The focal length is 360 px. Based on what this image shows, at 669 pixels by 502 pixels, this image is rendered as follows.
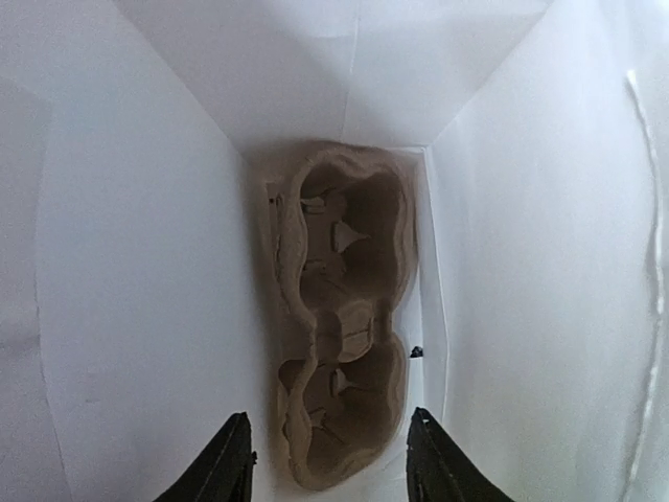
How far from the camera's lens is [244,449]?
3.31 inches

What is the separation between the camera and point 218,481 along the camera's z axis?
0.06 m

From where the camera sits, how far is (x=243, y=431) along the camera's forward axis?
8.5 centimetres

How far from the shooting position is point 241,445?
82mm
